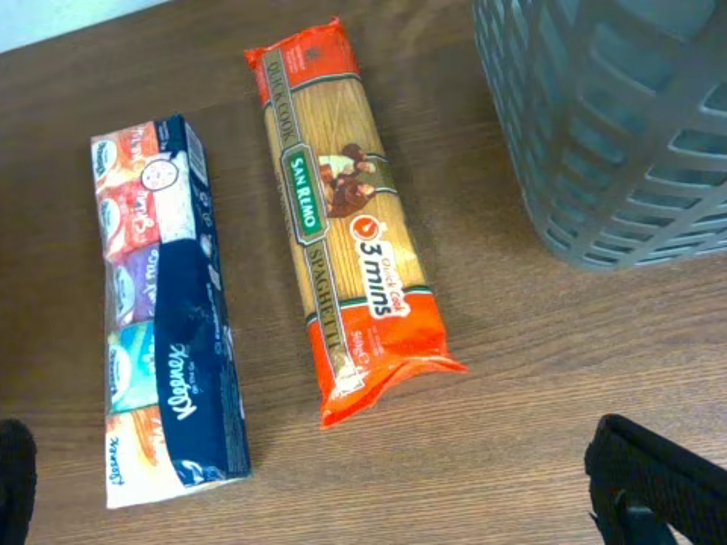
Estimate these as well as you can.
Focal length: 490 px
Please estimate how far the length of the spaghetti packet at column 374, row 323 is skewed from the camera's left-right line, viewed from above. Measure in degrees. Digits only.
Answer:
76
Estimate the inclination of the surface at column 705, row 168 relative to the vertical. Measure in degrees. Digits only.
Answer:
11
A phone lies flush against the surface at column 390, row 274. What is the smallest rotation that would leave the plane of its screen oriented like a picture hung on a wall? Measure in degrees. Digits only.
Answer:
73
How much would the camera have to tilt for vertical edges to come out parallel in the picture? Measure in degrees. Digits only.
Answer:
69
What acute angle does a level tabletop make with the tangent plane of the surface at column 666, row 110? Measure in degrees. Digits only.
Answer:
82
